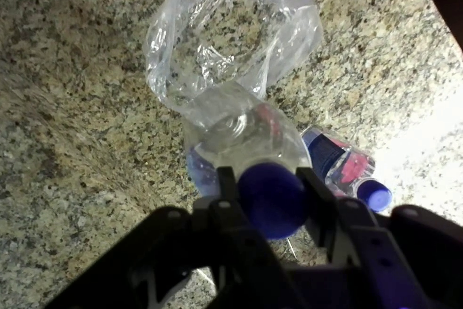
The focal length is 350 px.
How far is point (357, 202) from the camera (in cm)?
13.3
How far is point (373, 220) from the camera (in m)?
0.122
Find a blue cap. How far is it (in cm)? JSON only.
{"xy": [269, 186], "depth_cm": 15.0}
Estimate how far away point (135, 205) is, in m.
0.428
